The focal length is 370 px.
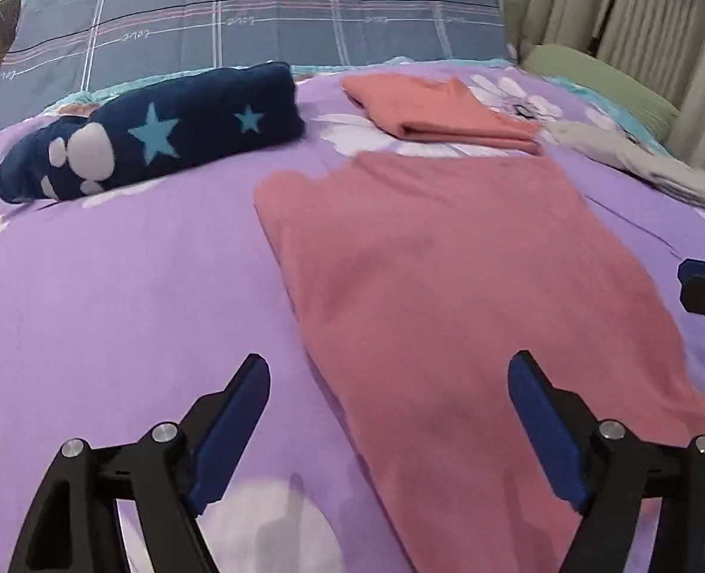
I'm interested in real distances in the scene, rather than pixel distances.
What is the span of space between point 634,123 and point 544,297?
33.16 inches

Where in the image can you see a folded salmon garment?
[442, 112]

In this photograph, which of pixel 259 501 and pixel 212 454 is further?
pixel 259 501

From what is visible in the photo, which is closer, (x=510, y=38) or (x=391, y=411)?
(x=391, y=411)

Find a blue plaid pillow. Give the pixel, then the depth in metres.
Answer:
[252, 7], 0.662 metres

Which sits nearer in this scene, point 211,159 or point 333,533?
point 333,533

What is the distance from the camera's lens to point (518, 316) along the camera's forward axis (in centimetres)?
18.1

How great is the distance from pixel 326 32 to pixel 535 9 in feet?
3.16

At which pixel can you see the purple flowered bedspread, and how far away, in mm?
(98, 291), 187 mm

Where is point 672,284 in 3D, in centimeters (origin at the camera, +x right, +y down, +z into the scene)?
(25.0, 0.4, 20.6)

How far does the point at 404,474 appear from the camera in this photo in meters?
0.13

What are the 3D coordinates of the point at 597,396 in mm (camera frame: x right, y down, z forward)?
(122, 59, 149)

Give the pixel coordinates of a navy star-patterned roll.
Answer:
[158, 137]

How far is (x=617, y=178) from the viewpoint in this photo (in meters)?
0.34

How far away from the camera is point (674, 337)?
0.16m

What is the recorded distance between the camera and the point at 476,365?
161 millimetres

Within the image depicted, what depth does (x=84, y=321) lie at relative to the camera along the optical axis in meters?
0.17

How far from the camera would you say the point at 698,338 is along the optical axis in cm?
17.3

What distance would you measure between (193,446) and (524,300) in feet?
0.58

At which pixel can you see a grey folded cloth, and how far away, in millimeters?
(649, 166), 321 millimeters

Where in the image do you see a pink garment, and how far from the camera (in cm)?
(455, 302), 18.5 cm

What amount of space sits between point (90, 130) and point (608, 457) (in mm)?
428

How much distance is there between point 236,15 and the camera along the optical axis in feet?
2.14
